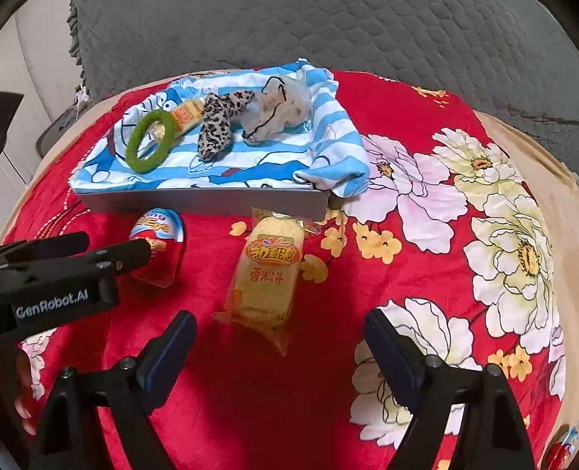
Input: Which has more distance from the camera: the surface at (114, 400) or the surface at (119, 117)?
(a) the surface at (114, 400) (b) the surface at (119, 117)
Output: b
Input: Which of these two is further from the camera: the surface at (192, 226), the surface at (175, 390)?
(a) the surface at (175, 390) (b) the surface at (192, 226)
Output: b
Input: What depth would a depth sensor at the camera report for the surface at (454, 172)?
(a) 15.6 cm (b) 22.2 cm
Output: b
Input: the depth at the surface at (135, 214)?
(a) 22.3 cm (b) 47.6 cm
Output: a
